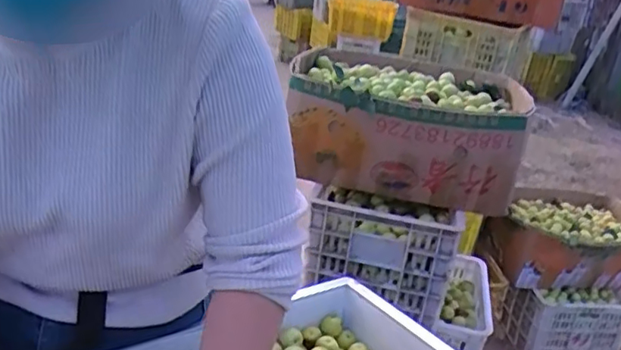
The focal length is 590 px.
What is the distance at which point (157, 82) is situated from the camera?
0.517 m

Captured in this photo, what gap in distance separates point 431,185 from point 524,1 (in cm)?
75.0

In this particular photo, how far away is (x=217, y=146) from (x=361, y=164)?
0.640m

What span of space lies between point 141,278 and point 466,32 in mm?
1249

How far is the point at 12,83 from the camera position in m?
0.524

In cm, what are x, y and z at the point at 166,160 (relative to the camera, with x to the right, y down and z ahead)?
(-13.6, -1.3, 55.6)

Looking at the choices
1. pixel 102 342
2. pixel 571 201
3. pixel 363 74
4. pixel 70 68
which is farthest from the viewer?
pixel 571 201

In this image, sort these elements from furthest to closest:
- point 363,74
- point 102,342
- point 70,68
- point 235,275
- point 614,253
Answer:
point 614,253 > point 363,74 > point 102,342 > point 235,275 > point 70,68

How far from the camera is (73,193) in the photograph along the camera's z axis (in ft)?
1.854

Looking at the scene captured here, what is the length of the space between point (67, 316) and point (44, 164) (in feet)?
0.644

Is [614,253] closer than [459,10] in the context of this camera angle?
No

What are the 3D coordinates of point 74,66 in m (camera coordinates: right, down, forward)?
(-0.209, -0.096, 0.521)

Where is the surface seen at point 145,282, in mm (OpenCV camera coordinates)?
(-188, 122, 667)

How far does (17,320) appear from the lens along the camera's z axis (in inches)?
26.44

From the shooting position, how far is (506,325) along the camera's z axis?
2.088 metres

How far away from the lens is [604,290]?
1966 millimetres

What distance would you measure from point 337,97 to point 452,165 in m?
0.256

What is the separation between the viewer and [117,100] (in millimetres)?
507

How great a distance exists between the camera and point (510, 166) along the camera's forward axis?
1113 millimetres

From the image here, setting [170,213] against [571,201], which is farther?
[571,201]

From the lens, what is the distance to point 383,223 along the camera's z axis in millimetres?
1168

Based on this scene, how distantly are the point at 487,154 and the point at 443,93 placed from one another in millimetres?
214

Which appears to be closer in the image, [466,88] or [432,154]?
[432,154]
